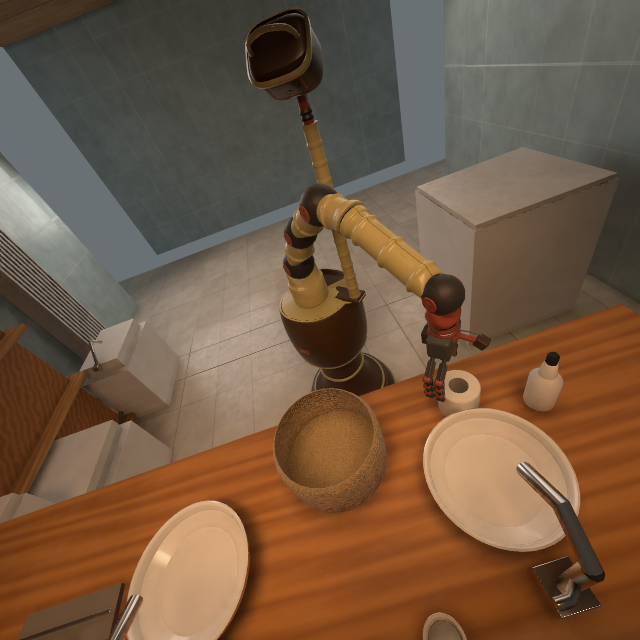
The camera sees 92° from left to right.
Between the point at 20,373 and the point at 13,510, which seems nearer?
the point at 13,510

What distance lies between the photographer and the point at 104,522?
90.9 centimetres

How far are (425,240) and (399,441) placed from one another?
1620 mm

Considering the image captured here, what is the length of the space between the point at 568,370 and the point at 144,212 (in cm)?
514.4

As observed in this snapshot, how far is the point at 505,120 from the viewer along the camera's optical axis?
94.75 inches

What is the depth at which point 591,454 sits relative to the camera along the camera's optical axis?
691mm

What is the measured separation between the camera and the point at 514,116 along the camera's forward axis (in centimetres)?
230.9

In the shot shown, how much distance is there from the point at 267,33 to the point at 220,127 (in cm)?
397.6

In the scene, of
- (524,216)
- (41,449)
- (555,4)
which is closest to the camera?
(524,216)

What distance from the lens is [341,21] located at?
360.5 centimetres

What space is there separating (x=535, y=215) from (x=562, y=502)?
147.0 centimetres

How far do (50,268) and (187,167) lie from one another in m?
2.296

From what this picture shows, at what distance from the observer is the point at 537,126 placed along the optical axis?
2148mm

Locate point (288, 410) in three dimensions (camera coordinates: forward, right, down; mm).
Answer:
(851, -87, 251)

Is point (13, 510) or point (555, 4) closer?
point (13, 510)

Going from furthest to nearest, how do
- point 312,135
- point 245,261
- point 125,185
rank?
point 125,185, point 245,261, point 312,135

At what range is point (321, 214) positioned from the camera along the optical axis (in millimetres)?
757

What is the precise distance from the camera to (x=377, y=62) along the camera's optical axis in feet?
12.841

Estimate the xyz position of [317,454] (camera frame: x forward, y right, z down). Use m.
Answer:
(0.868, -0.007, 0.381)

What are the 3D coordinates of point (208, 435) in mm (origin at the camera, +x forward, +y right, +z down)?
(2108, -767, 795)

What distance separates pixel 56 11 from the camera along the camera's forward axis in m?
2.852

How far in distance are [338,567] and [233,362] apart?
204.9cm
